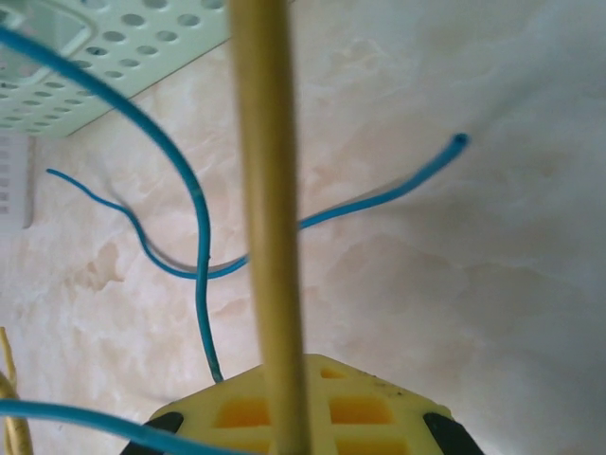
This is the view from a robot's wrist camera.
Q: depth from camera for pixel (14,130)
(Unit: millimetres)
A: 234 millimeters
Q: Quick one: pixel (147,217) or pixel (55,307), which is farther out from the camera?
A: pixel (55,307)
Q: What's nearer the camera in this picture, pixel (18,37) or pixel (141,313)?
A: pixel (18,37)
